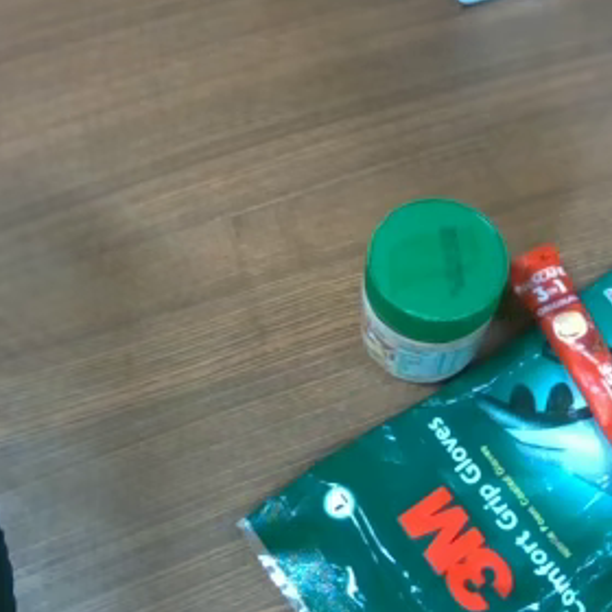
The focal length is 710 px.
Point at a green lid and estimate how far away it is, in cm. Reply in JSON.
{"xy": [440, 263], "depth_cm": 32.6}
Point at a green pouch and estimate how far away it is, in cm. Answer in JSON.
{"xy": [464, 536], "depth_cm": 33.6}
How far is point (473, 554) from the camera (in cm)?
33.1
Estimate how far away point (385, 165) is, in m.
0.45
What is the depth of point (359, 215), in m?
0.44
